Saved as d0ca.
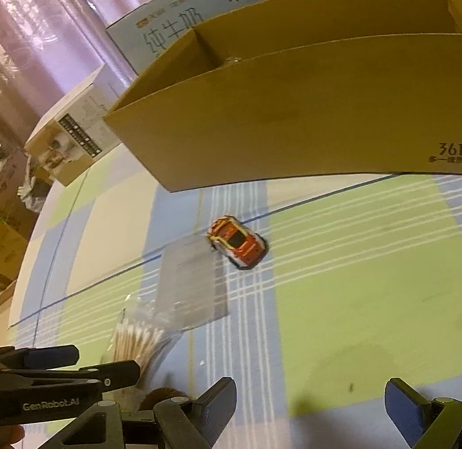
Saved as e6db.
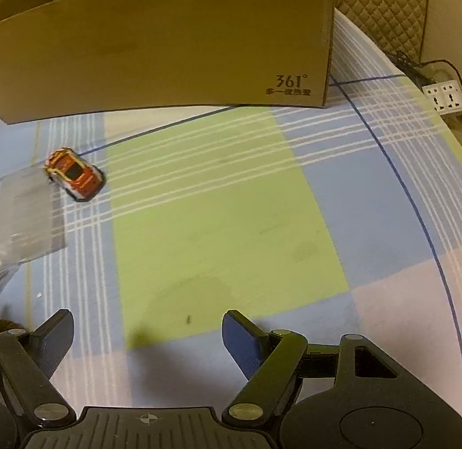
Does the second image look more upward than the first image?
no

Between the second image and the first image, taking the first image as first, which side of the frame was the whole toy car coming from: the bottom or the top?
the bottom

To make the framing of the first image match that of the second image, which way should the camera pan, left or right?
right

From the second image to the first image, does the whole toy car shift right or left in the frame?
right

